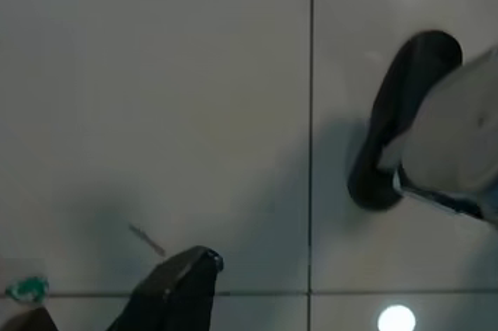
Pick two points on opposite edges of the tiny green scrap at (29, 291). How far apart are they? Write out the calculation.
Real size ≈ 4.1 cm
Edges: (6, 291), (48, 291)
Apparent size = 48 - 6 = 42 px
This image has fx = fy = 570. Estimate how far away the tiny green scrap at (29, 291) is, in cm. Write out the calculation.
Distance from the camera = focal length · real size / apparent size = 570 · 4.1 / 42 = 55.6 cm
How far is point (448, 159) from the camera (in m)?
0.25
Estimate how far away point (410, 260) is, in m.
0.61
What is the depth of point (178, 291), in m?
0.09
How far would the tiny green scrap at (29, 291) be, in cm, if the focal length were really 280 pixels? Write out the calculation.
Distance from the camera = focal length · real size / apparent size = 280 · 4.1 / 42 = 27.3 cm
